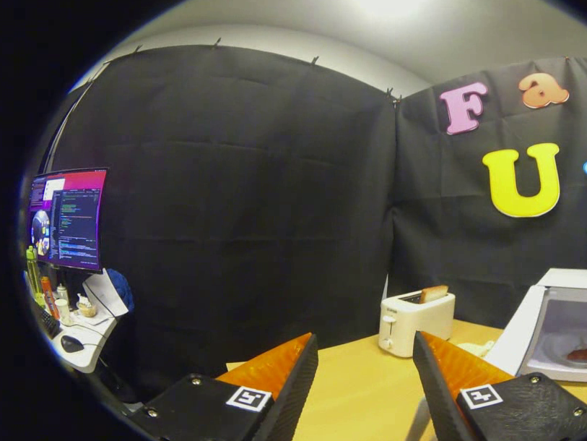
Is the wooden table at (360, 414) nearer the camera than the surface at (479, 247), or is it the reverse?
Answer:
That's the wooden table at (360, 414).
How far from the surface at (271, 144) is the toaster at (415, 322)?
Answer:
Just about 84 cm.
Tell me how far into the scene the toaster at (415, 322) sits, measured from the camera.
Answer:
Approximately 43 cm.
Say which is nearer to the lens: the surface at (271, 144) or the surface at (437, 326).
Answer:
The surface at (437, 326) is nearer the lens.
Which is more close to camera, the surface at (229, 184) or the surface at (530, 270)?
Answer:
The closer one is the surface at (530, 270).
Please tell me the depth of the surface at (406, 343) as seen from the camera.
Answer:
About 43 cm from the camera.
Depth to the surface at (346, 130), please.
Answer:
103 cm from the camera.
